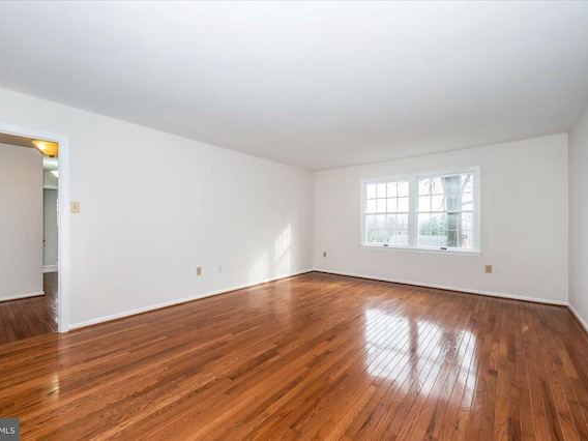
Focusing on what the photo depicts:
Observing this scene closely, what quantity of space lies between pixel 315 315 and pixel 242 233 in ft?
7.01

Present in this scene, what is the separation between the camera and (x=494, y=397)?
1.99 metres

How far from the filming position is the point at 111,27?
1790mm

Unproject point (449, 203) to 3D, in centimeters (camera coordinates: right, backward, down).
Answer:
(272, -513, -30)

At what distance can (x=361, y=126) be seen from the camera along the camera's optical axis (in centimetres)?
376

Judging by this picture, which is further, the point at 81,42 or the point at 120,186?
the point at 120,186

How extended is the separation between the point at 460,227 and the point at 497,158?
3.97ft

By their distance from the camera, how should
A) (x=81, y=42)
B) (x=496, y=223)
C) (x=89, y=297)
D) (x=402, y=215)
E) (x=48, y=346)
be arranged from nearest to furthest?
1. (x=81, y=42)
2. (x=48, y=346)
3. (x=89, y=297)
4. (x=496, y=223)
5. (x=402, y=215)

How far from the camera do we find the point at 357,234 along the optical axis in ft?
20.2

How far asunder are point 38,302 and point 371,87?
17.5 ft

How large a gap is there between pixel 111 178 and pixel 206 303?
211 centimetres

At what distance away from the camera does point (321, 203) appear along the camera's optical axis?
678cm

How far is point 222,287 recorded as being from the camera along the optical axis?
4683 millimetres

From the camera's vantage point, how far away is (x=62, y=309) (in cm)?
293

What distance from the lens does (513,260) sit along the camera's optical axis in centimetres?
457

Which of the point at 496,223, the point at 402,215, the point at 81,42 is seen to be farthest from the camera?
the point at 402,215

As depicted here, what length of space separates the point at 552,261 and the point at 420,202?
2003mm

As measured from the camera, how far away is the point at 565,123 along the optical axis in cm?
380

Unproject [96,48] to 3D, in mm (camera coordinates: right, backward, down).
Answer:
(-1446, -1995, -1260)

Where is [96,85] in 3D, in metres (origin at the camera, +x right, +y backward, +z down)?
(-1.84, -2.54, -1.26)

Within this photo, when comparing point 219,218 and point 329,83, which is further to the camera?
point 219,218

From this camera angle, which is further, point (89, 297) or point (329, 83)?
point (89, 297)

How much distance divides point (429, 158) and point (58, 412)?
581 cm
